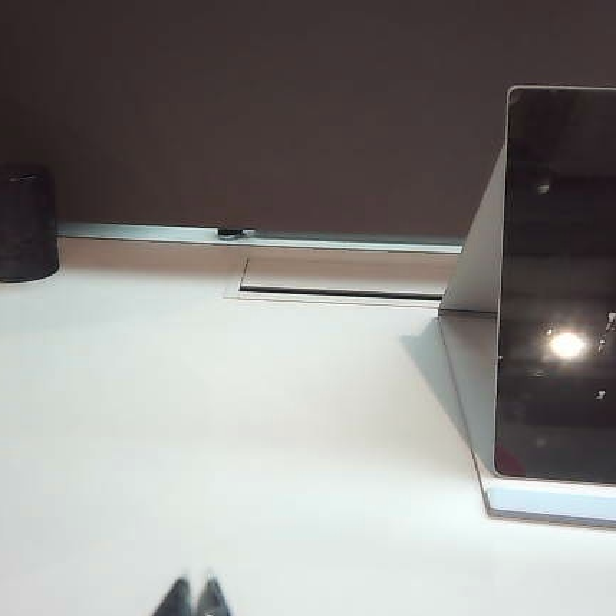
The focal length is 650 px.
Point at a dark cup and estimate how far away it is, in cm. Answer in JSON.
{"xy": [12, 197], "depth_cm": 60.5}
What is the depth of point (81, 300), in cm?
60.3
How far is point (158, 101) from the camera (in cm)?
67.1
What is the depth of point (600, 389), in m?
0.38
